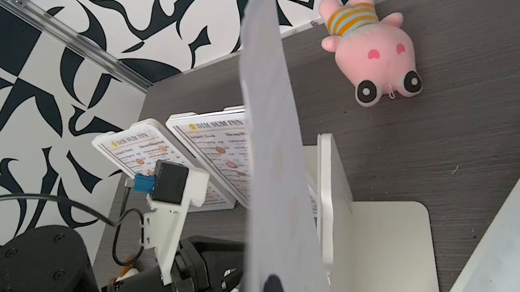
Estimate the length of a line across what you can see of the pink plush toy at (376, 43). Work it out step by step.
Actual size ≈ 10.4 cm
Endpoints: (335, 56), (406, 34)
Apparent size = √((406 - 335)² + (56 - 34)²) = 74 px
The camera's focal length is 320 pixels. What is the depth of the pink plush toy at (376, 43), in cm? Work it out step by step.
Depth = focal length × actual size / apparent size = 320 × 10.4 / 74 = 45.0 cm
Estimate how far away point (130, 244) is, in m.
0.71
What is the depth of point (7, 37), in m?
0.75
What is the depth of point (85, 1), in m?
0.76
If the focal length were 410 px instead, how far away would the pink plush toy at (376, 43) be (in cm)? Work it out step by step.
Depth = focal length × actual size / apparent size = 410 × 10.4 / 74 = 57.6 cm
